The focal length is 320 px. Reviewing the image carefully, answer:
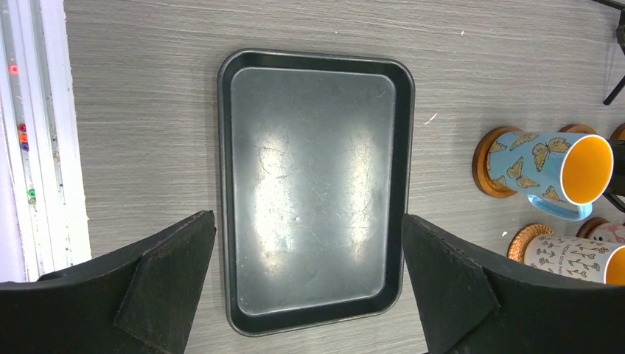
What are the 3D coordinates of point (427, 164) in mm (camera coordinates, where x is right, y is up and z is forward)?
(165, 21, 455)

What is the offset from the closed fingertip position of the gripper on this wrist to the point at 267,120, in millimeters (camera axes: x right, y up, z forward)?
(-50, 88, 231)

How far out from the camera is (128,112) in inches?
13.31

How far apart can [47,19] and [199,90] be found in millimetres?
153

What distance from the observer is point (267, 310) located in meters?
0.423

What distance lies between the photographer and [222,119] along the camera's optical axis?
0.343 metres

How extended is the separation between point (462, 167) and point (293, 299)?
311 mm

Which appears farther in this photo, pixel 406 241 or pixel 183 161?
pixel 183 161

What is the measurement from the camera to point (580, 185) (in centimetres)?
39.9

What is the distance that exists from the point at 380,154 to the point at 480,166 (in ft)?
0.528

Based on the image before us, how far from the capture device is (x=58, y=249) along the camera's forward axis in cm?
35.5

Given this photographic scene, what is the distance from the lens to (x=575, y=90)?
0.512 metres

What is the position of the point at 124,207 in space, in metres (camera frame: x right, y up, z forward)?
(-0.210, -0.032, 0.353)

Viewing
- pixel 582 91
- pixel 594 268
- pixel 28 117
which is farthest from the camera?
pixel 582 91

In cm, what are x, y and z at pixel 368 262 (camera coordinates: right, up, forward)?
(8.1, -11.9, 45.6)

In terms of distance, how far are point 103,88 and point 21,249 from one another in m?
0.218

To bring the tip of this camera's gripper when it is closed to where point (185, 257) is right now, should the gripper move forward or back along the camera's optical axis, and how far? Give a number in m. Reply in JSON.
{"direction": "back", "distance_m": 0.034}

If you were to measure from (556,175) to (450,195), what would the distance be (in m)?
0.136

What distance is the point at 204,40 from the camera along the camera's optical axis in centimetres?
34.6

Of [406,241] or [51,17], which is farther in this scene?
[51,17]

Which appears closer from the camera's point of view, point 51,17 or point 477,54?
point 51,17

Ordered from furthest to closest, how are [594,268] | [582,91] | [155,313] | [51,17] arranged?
[582,91] → [594,268] → [51,17] → [155,313]

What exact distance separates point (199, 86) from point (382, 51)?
23.1cm

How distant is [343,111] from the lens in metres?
0.406

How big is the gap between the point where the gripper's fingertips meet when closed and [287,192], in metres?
0.255

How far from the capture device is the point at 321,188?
0.415m

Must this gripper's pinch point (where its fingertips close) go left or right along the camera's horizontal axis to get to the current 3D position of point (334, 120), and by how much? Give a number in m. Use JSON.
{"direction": "right", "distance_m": 0.030}
